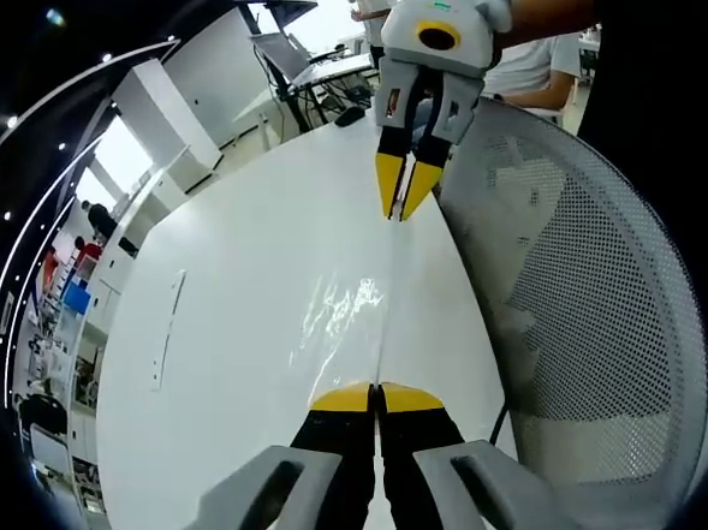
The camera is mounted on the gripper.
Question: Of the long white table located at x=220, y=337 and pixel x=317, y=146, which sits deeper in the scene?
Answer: I'd go with pixel x=317, y=146.

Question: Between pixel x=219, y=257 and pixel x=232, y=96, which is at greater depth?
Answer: Looks like pixel x=232, y=96.

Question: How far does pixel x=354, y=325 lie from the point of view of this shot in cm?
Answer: About 29.6 cm.

